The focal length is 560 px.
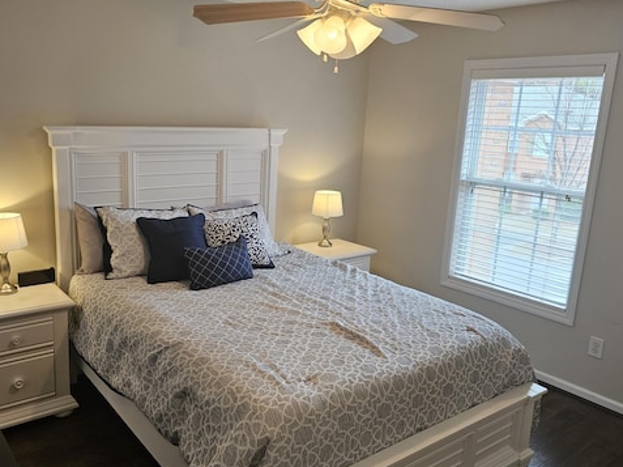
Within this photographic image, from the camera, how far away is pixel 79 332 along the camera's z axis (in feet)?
9.91

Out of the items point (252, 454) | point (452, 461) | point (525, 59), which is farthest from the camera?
point (525, 59)

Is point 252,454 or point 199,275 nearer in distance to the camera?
point 252,454

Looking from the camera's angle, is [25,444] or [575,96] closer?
[25,444]

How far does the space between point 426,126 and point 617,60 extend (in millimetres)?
1340

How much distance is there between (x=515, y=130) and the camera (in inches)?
149

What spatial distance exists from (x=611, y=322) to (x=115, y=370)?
2851 millimetres

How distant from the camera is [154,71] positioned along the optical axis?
11.4 feet

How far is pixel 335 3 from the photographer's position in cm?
216

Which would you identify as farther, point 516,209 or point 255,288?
point 516,209

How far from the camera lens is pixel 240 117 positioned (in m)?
3.94

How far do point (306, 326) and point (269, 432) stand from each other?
0.78 m

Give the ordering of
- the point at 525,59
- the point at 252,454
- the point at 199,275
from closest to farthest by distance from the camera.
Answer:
the point at 252,454
the point at 199,275
the point at 525,59

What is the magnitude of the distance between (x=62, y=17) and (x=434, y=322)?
259 centimetres

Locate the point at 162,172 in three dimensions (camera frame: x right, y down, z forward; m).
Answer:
(-0.97, -0.40, 3.57)

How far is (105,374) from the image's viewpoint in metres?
2.73

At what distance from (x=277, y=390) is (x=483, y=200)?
2.59m

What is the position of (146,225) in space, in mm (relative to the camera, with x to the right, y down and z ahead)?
(-942, -44, 3144)

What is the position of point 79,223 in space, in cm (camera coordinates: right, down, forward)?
(-137, -6, 321)

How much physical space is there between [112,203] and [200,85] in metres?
0.98

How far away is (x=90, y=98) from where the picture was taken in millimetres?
3255

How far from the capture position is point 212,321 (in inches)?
100.0

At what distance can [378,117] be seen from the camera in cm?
461
